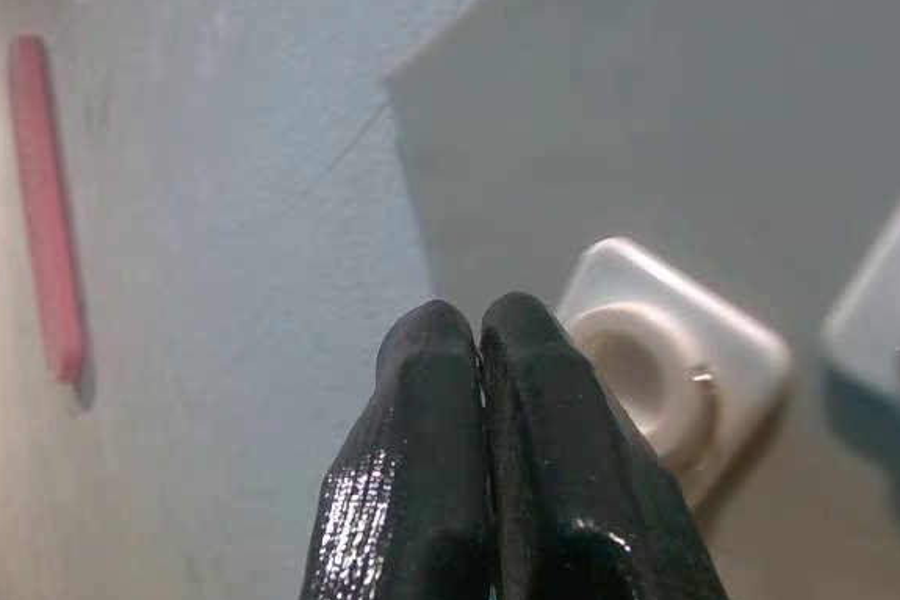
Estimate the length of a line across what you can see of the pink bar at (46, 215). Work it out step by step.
True size ≈ 28.9 cm
Opposite edges: (20, 36), (71, 385)
Size in the image = √((71 − 20)² + (385 − 36)²) = 353 px
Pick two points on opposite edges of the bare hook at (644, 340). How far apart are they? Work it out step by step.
True size ≈ 4.2 cm
Opposite edges: (572, 278), (754, 436)
Size in the image = √((754 − 572)² + (436 − 278)²) = 241 px
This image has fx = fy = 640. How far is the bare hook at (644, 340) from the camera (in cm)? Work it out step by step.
Depth = focal length × true size / size in the image = 640 × 4.2 / 241 = 11.2 cm
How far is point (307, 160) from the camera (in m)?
0.21
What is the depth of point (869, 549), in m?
0.09
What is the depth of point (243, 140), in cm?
25.0
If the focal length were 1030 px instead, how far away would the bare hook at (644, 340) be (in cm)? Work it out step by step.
Depth = focal length × true size / size in the image = 1030 × 4.2 / 241 = 18.0 cm
